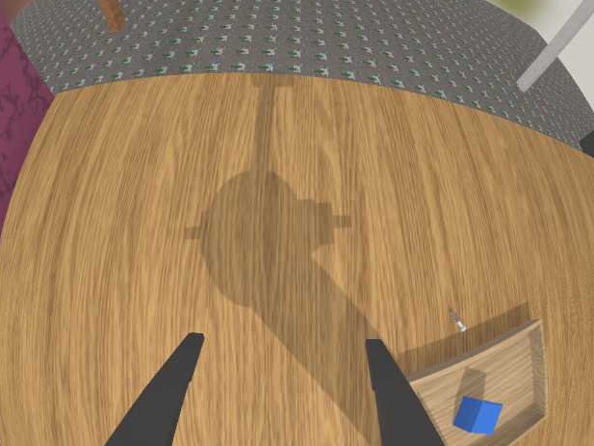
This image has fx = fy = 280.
Which has the larger distance to the camera, the tray at (x=492, y=381) or the cube at (x=477, y=415)?
I think the tray.
The bolt at (x=458, y=322) is how far from the camera?
It's about 0.208 metres away.
Roughly how much farther back than pixel (x=201, y=390) is pixel (x=398, y=179)?
Just about 0.079 metres.
